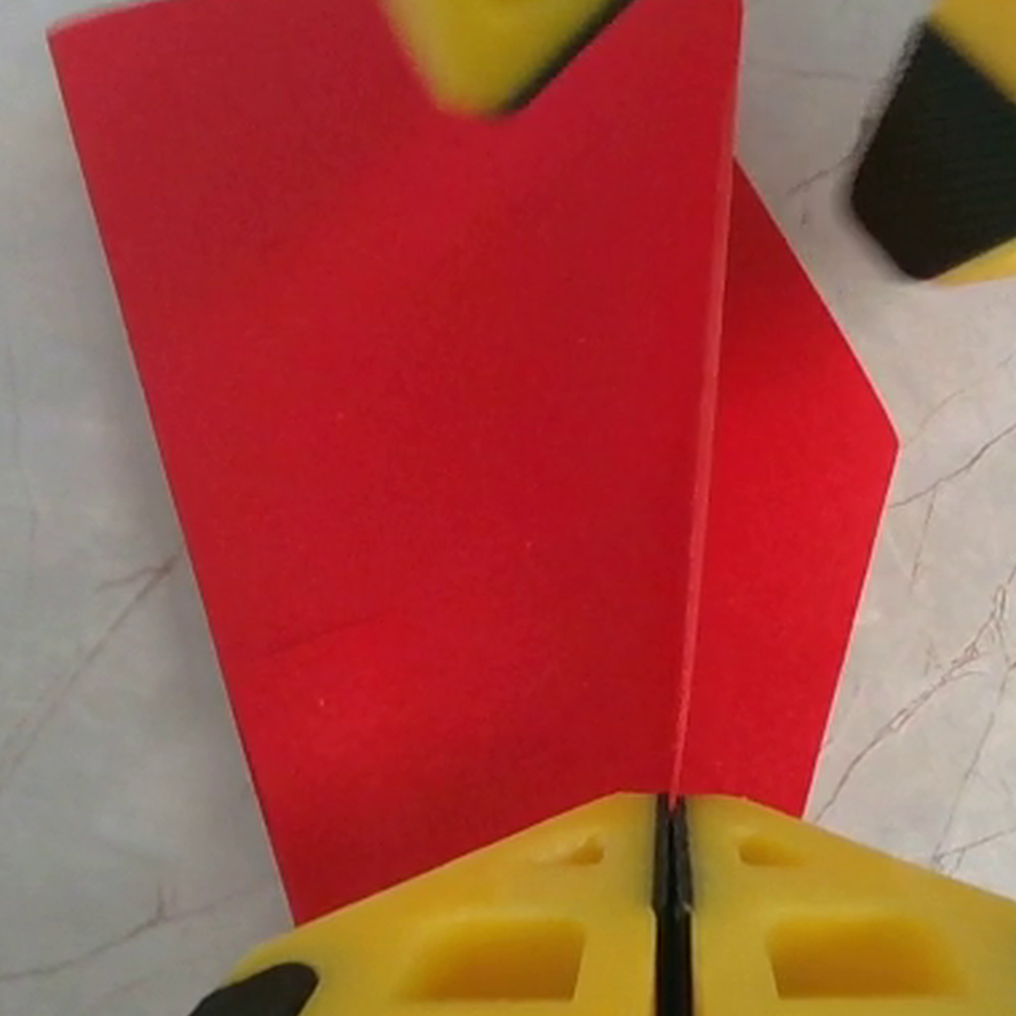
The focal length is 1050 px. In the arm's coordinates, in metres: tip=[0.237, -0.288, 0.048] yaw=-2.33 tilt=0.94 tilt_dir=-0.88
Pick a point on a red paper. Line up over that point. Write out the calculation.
Red paper: pixel (439, 426)
Where the gripper would land: (628, 886)
Offset right in the image ≈ -0.026 m
Offset up in the image ≈ 0.057 m
Image right, in the arm's axes = (cos(yaw), sin(yaw)) = (cos(-2.33), sin(-2.33)) = (-0.688, -0.725)
Image up, in the arm's axes = (-sin(yaw), cos(yaw)) = (0.725, -0.688)
Move = offset right × image right + offset up × image up = -0.026 × (-0.688, -0.725) + 0.057 × (0.725, -0.688) = (0.059, -0.020) m
New position = tip + move = (0.237, -0.288) + (0.059, -0.020) = (0.296, -0.308) m
Distance to move = √(0.059² + (-0.020)²) = 0.062 m
Lined up to begin with (within 0.02 m)? 0.062 ≥ 0.02, so no
